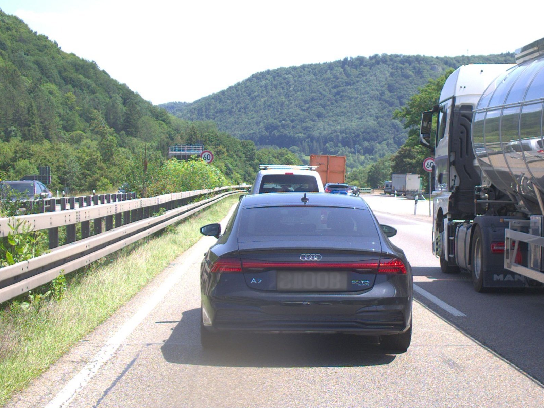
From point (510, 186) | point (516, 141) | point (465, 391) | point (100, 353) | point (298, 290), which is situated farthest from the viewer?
point (510, 186)

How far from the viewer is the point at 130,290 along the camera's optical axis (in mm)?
14930

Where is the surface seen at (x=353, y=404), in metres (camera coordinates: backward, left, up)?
(-7.98, -0.55, -1.37)

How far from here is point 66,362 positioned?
9724mm

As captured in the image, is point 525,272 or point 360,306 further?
point 525,272

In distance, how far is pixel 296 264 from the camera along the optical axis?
924 cm

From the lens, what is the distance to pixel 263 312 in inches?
365

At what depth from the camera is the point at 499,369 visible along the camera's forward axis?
962cm

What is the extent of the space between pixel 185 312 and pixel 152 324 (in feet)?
4.13

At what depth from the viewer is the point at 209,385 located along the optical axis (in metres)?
8.74

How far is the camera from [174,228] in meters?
27.3

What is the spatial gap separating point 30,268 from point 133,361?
5.74 feet

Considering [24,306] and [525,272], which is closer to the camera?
[24,306]

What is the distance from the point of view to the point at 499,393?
858cm

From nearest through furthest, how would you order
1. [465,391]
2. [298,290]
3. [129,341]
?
[465,391] → [298,290] → [129,341]

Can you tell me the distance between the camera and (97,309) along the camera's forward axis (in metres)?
12.8

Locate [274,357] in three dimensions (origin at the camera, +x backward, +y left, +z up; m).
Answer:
(-9.99, -0.03, -1.31)

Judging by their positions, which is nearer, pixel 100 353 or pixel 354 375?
pixel 354 375

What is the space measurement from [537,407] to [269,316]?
2267mm

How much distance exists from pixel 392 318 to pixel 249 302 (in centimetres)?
115

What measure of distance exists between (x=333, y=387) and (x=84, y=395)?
6.00ft

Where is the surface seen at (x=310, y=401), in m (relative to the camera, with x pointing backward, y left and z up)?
(-8.17, -0.27, -1.37)

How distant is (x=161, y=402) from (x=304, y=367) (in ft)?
6.26
